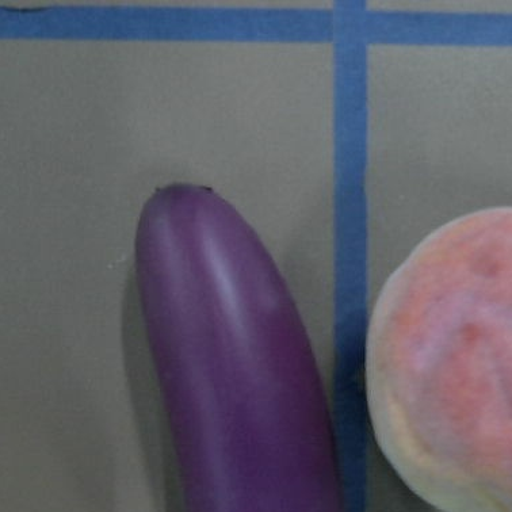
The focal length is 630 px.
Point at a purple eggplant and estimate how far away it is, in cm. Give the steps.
Pixel: (229, 344)
Opposite edges: (172, 431), (327, 405)
Span in the image = sqrt((327 - 172)**2 + (431 - 405)**2) = 157 px
Real span ~ 3.9 cm
Depth = focal length * real span / span in the image = 630 * 3.9 / 157 = 15.6 cm
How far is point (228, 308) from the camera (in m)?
0.15
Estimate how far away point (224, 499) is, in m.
0.15
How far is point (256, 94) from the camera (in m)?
0.18
